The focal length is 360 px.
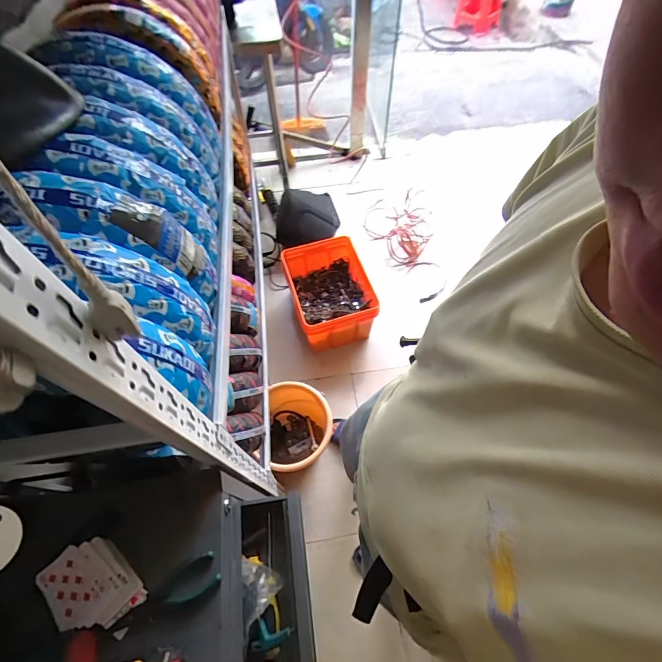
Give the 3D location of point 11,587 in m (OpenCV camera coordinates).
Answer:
(-0.435, 0.349, 0.495)

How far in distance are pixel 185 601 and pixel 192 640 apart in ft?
0.147

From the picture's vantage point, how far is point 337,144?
206.5 cm

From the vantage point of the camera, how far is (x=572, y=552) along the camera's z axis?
0.504 ft

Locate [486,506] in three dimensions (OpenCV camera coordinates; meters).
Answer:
(0.086, 0.098, 0.202)

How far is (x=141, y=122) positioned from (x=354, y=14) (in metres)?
1.987

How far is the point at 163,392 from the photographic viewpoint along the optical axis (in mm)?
382

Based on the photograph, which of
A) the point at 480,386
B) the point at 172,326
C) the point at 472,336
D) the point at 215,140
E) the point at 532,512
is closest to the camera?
the point at 532,512

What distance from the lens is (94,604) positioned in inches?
18.92

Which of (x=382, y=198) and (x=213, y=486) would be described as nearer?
(x=213, y=486)

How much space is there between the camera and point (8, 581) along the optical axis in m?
0.497

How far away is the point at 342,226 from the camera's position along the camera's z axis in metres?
1.866

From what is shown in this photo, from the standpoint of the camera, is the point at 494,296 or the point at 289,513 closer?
the point at 494,296

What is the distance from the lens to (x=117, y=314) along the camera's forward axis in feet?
0.851

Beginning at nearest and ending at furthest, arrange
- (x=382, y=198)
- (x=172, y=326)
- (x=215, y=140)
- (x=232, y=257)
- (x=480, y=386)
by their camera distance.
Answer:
(x=480, y=386) < (x=172, y=326) < (x=215, y=140) < (x=232, y=257) < (x=382, y=198)

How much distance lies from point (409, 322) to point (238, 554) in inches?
47.84

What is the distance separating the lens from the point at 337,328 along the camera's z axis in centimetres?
140.0

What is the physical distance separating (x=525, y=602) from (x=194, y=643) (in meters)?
0.493

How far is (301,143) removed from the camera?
217.8 cm

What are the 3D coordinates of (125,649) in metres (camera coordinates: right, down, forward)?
(-0.259, 0.401, 0.457)

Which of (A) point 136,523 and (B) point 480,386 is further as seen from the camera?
(A) point 136,523

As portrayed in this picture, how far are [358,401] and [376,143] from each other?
1689 millimetres

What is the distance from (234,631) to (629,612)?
21.59 inches
